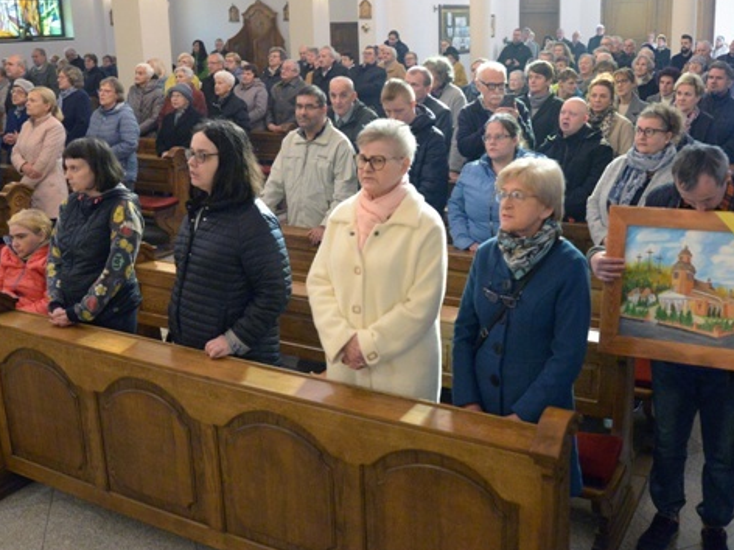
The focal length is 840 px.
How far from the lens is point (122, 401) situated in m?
3.27

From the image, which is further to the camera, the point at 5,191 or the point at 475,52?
the point at 475,52

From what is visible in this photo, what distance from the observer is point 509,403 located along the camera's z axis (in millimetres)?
2791

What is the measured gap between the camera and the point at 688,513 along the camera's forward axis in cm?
349

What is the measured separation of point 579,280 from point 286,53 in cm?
1582

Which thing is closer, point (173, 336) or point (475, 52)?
point (173, 336)

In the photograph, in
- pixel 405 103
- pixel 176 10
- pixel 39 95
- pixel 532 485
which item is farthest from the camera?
pixel 176 10

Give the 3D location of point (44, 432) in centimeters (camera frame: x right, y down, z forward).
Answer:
(-138, 67, 359)

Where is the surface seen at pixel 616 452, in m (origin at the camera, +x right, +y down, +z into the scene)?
(0.94, 0.67, 3.22)

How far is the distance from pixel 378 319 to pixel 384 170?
51cm

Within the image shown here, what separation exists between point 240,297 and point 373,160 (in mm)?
791

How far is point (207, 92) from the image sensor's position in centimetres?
984

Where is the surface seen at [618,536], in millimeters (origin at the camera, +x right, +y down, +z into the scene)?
(952, 993, 3261)

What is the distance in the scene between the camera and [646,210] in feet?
9.01

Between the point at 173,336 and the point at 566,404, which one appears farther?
the point at 173,336

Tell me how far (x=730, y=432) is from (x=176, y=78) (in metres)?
7.31

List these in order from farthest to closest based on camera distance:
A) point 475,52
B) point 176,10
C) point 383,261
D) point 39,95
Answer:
point 176,10 → point 475,52 → point 39,95 → point 383,261

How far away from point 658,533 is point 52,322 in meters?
2.55

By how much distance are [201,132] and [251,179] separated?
254 millimetres

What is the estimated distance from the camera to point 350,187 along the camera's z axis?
4.66m

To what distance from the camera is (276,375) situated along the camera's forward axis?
9.72 feet

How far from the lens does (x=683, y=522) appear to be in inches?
135

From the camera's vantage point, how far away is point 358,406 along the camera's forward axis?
8.87 feet
